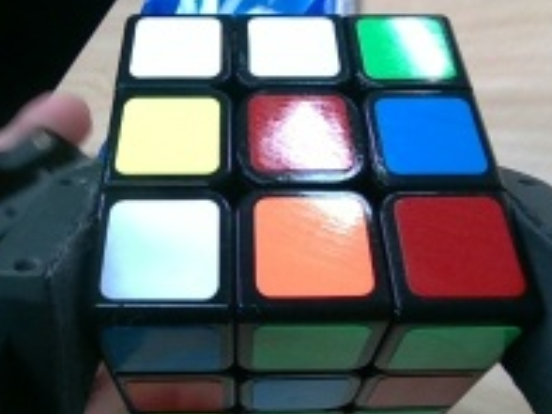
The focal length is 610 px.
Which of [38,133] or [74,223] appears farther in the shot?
[38,133]

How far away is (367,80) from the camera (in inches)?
3.78

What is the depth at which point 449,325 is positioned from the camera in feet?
0.26

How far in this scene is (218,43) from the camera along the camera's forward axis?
0.10 metres

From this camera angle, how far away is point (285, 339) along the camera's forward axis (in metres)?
0.08

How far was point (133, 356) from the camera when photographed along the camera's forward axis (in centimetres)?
8.2

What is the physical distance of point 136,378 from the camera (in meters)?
0.09

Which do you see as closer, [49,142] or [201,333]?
[201,333]

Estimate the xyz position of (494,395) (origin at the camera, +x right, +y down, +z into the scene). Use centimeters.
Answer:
(5.9, 5.1, 17.4)

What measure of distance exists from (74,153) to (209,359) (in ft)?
0.38

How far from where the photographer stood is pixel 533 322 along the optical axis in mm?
80

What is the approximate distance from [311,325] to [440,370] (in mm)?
25

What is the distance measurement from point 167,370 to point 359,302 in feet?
0.09

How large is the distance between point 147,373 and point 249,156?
3.4 centimetres

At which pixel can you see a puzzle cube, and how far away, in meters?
(299, 181), 0.085 meters

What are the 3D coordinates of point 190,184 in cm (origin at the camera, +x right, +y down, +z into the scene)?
(-1.2, -0.3, 8.4)

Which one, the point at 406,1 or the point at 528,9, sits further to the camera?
the point at 406,1

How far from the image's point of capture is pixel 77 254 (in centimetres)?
7.5
